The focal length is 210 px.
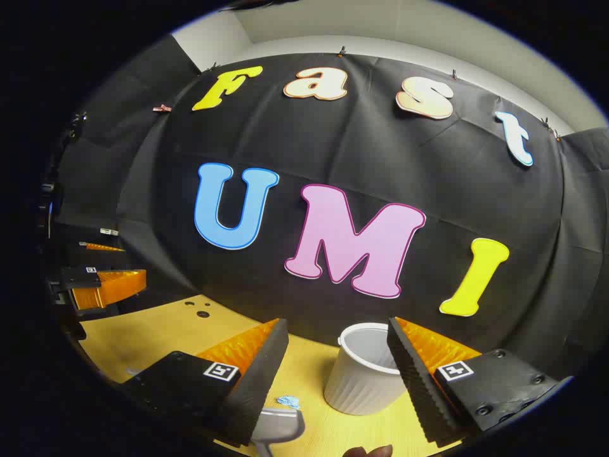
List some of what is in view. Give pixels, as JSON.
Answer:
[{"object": "desktop", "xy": [137, 337]}, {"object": "bin", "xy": [362, 374]}, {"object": "blue scrap", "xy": [288, 401]}]

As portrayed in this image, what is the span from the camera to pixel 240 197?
2.130 ft

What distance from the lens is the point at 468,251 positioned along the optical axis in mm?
442

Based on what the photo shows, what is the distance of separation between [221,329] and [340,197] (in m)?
0.661

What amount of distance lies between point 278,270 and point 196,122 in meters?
0.797

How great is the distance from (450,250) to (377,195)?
0.281 m

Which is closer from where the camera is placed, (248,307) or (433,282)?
(433,282)

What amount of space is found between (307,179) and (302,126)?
20.1cm

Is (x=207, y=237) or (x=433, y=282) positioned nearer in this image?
(x=433, y=282)

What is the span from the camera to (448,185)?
0.453 meters

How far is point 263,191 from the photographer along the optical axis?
616 millimetres

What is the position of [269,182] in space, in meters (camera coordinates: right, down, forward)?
(-0.109, -0.160, 0.607)

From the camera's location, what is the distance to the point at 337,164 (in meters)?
0.545

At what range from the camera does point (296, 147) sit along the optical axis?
0.577m

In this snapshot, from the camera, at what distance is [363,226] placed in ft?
1.772

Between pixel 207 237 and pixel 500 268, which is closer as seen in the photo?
pixel 500 268

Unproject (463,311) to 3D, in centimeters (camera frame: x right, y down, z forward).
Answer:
(48.9, 30.3, 44.1)

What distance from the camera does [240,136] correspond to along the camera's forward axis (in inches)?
24.60
